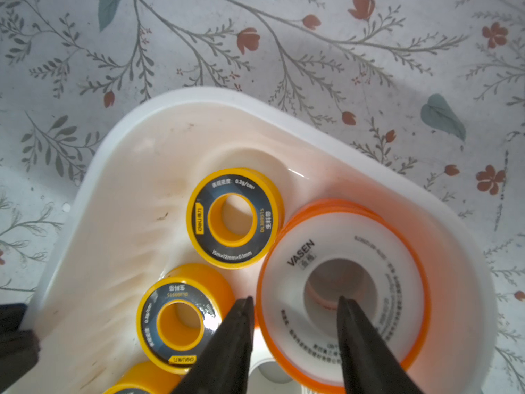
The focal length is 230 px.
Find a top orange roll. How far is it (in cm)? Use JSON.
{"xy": [343, 236], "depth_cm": 10.0}
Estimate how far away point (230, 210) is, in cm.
15.1
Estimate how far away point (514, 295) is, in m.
0.14
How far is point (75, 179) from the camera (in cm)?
16.4
